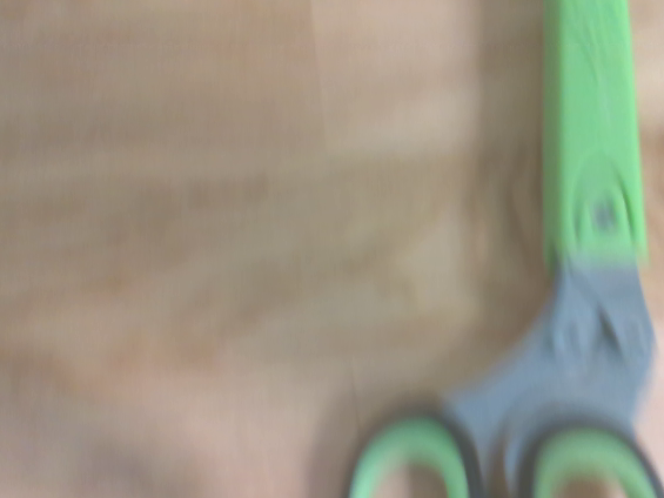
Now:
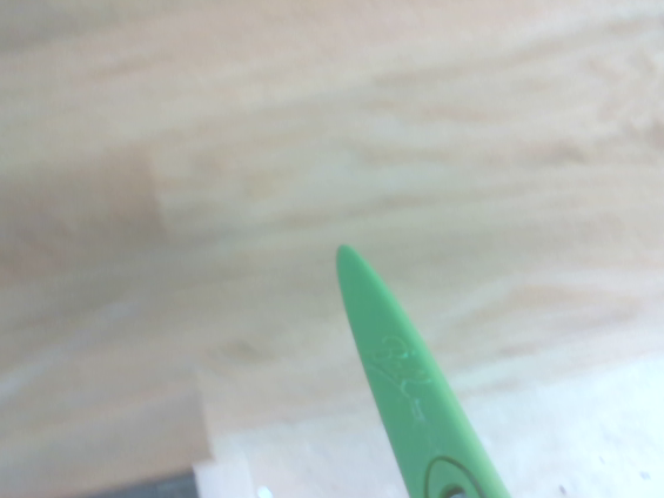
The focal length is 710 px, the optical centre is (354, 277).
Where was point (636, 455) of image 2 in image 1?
out of view
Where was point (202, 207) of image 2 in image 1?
out of view
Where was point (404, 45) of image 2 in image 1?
out of view
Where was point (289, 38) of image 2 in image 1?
out of view
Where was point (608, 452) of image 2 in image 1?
out of view
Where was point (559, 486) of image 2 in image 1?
out of view
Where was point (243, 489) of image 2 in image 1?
out of view
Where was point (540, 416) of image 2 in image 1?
out of view
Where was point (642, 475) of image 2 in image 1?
out of view
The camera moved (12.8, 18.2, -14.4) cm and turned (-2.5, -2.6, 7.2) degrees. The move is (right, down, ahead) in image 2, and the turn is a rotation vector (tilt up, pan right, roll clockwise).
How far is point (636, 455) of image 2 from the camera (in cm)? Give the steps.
In image 1: out of view, so can't triangulate
Estimated depth ≈ 48.2 cm
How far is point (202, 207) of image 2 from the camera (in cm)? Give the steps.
In image 1: out of view, so can't triangulate
Estimated depth ≈ 30.9 cm
